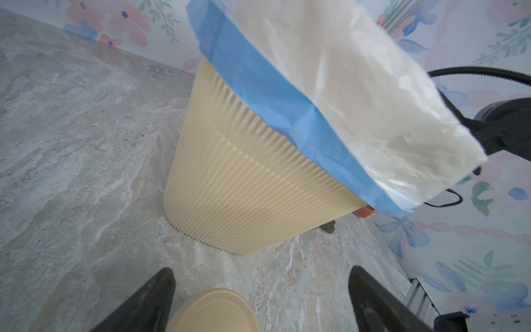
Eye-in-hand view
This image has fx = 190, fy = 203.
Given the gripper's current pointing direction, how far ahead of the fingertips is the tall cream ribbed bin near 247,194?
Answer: Close to 90 mm.
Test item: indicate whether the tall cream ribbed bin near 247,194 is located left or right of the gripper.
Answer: It's left for the tall cream ribbed bin near 247,194.
